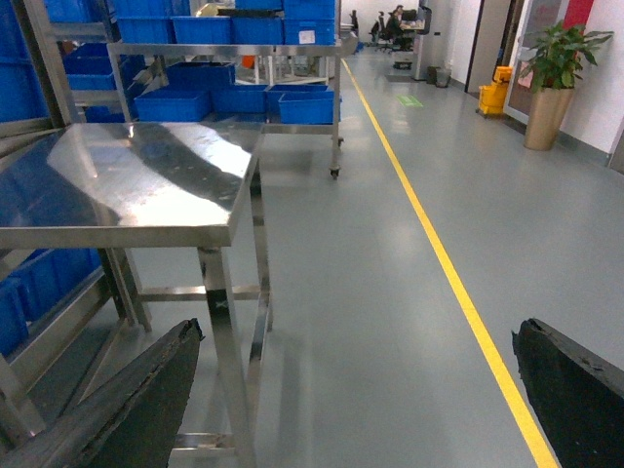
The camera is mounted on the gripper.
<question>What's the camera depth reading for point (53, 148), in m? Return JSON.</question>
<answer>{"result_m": 0.92}</answer>
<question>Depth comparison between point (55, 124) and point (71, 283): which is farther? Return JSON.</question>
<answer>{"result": "point (71, 283)"}</answer>
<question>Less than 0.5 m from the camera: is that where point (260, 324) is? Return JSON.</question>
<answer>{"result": false}</answer>
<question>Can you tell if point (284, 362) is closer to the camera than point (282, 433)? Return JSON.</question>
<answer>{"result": false}</answer>
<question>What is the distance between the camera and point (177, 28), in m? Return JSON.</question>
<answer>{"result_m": 2.45}</answer>
